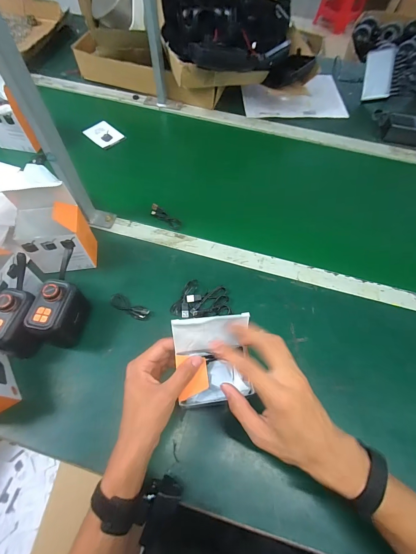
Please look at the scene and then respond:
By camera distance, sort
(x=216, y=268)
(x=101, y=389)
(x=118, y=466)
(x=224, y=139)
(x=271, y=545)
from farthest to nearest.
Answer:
(x=224, y=139) > (x=216, y=268) > (x=101, y=389) > (x=271, y=545) > (x=118, y=466)

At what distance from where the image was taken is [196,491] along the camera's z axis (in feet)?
1.316

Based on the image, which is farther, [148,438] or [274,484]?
[274,484]

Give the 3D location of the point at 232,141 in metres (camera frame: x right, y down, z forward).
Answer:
(0.070, -0.388, 0.829)

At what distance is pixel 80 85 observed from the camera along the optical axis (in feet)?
2.796

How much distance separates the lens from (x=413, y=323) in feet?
1.787

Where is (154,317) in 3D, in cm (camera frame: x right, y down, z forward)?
(-9.5, 7.2, 51.7)

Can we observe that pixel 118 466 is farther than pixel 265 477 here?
No

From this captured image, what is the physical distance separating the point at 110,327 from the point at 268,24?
90.6cm

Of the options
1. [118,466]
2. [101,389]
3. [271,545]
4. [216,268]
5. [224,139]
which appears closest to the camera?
[118,466]

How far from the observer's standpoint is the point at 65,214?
0.470 m

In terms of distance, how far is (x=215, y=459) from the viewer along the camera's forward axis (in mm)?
422

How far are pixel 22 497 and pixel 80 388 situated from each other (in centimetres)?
77.5

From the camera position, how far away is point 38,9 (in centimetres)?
99.6

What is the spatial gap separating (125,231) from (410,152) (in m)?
0.771

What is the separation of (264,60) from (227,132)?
0.184 metres

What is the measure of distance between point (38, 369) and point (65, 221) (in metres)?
0.243

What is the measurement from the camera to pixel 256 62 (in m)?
0.697

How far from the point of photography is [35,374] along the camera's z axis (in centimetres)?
46.5

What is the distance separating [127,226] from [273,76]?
54.1 centimetres

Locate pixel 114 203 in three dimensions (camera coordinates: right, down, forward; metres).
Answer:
(-0.262, -0.207, 0.810)

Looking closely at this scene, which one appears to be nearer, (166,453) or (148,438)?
(148,438)

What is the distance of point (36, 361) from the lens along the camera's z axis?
471mm
